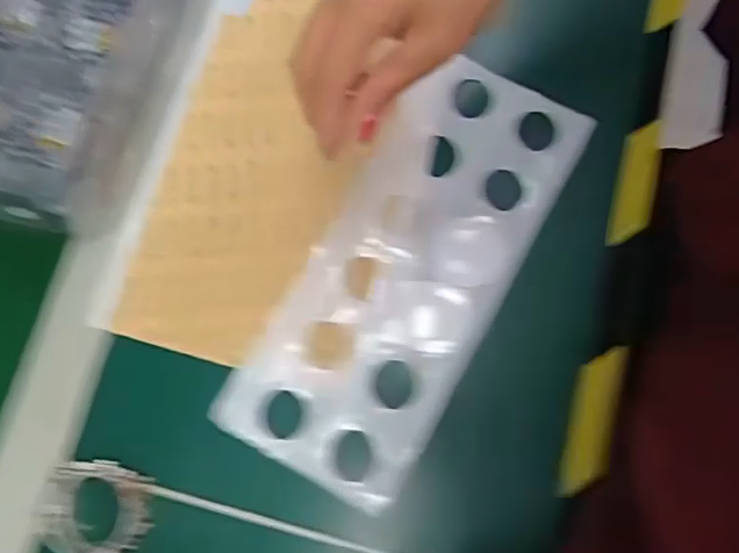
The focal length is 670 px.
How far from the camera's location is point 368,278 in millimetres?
403

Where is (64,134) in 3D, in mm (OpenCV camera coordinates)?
(-180, -84, 393)

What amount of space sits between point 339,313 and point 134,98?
18.4 cm

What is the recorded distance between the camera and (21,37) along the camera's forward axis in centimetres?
41.6

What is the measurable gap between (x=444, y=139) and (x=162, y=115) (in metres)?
0.18

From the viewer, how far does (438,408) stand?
0.39m

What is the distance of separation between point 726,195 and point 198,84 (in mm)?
339

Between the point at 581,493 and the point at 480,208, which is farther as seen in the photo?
the point at 480,208

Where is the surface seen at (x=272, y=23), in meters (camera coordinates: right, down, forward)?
(-0.066, -0.171, 0.450)

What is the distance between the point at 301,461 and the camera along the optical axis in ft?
1.25

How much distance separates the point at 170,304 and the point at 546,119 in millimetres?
265

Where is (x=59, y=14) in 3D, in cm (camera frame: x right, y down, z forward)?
(-19.3, -16.4, 41.6)

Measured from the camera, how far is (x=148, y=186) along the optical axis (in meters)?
0.41

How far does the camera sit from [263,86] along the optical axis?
0.44 metres

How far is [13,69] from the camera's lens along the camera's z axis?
0.40 metres

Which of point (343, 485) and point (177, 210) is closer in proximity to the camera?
point (343, 485)

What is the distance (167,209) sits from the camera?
0.41 meters

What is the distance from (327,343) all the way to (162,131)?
0.17m

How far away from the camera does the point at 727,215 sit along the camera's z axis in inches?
16.18

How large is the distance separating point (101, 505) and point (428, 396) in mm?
194
